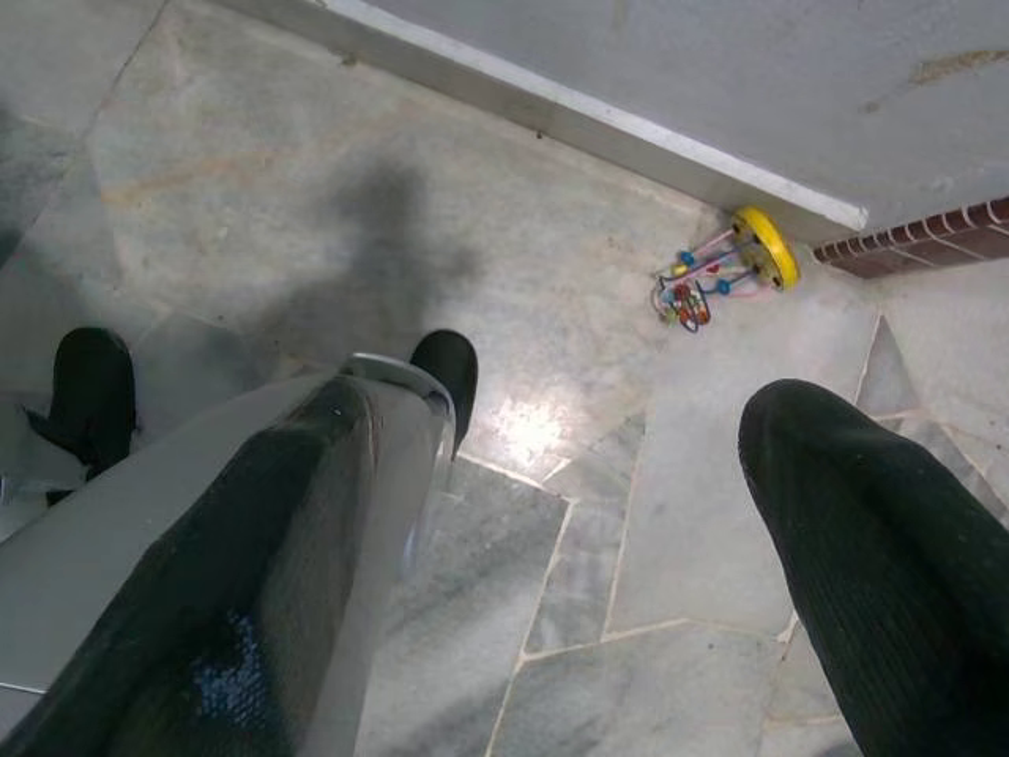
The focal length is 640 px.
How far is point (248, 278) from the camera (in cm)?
62.5
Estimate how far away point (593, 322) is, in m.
0.635
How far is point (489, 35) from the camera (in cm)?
48.8
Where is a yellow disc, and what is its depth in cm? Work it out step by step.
Pixel: (768, 246)
Edge pixels: (738, 210), (787, 289)
Apparent size = sqrt((787 - 738)**2 + (289 - 210)**2) = 93 px
Real size ~ 8.4 cm
Distance from the camera = focal length * real size / apparent size = 640 * 8.4 / 93 = 57.8 cm
